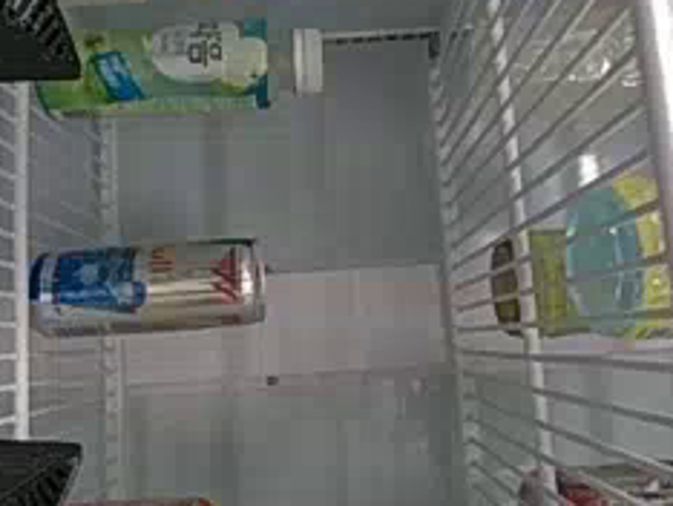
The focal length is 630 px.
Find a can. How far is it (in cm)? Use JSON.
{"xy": [182, 286], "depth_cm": 35.1}
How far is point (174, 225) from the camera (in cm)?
53.0
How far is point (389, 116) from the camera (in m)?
0.534
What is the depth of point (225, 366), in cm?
50.5
